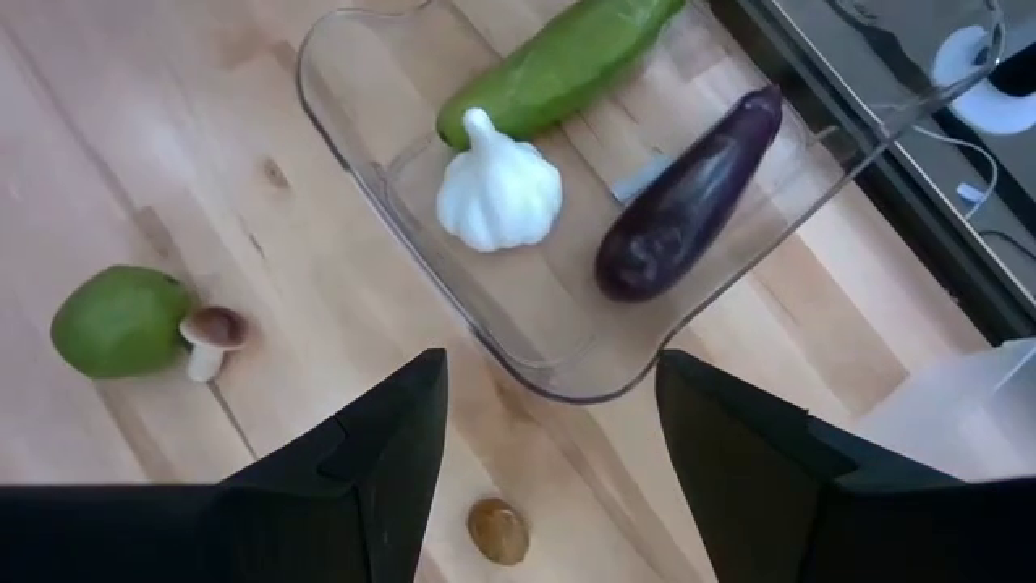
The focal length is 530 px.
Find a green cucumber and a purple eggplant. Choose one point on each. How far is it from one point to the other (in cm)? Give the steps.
Green cucumber: at (573, 59), depth ~ 26.1 cm
Purple eggplant: at (664, 232), depth ~ 25.2 cm
Gap across the image ~ 9.7 cm
Depth gap = 26.1 - 25.2 = 0.9 cm
Straight-line distance = sqrt(gap across the image**2 + depth gap**2) = sqrt(9.7**2 + 0.9**2) = 9.7 cm
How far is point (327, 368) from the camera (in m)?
0.263
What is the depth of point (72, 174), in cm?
27.1
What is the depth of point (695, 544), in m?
0.261
